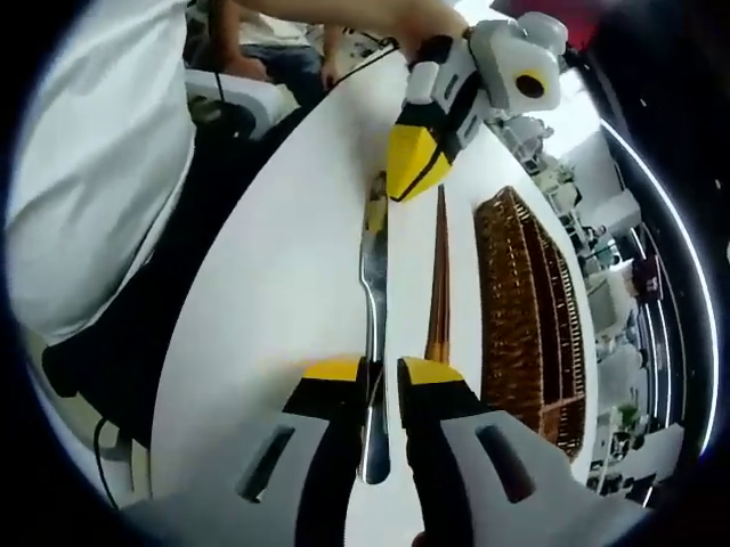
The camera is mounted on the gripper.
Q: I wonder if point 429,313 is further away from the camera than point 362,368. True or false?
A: true
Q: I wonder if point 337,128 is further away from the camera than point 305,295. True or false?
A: true
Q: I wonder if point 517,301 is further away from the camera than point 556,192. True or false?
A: false
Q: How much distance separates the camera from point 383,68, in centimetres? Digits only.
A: 34.9
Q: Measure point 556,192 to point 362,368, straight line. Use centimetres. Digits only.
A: 367.3
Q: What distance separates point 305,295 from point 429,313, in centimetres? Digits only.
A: 9.4
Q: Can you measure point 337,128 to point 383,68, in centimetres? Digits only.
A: 28.4
